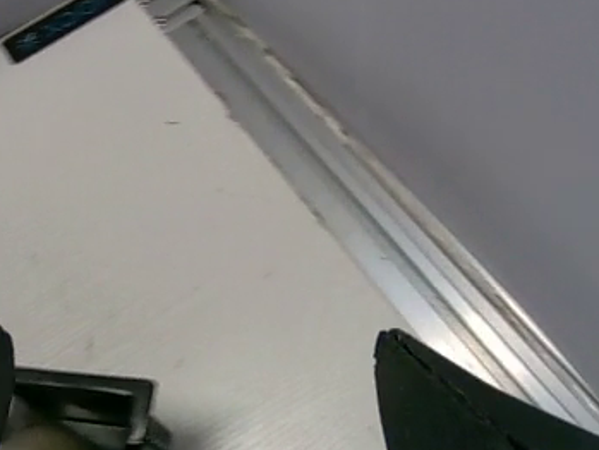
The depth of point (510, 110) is 0.345 m.
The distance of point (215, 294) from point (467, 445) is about 0.331 m.
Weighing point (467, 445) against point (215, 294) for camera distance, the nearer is point (467, 445).
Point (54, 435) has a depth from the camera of 0.337 m.
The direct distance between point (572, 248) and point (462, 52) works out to 0.115 m.
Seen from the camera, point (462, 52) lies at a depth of 0.353 m.
